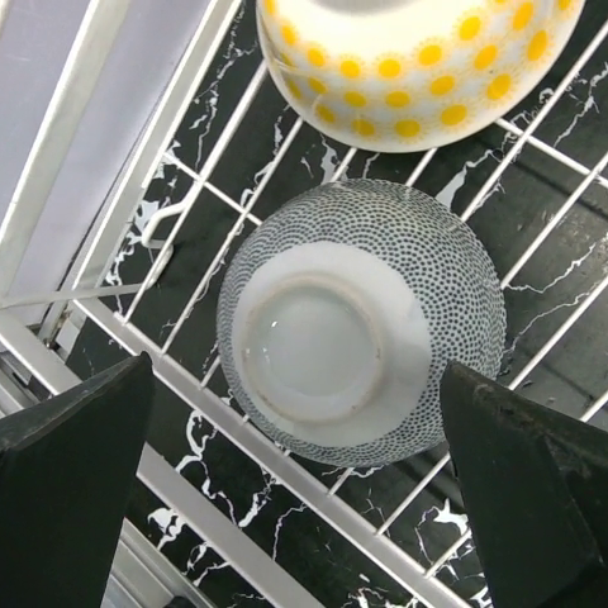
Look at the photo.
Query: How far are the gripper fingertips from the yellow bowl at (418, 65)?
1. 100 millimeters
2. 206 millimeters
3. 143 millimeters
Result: 1
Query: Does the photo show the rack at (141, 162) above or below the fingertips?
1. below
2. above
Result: 2
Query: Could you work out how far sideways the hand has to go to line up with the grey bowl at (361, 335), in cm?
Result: 1.9 centimeters to the right
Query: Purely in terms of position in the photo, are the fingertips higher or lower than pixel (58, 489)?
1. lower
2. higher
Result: 2
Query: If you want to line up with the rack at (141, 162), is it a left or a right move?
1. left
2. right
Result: 1
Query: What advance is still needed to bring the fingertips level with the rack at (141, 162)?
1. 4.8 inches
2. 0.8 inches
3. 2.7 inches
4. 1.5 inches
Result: 1
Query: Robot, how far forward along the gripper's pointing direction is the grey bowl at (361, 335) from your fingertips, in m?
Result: 0.006 meters
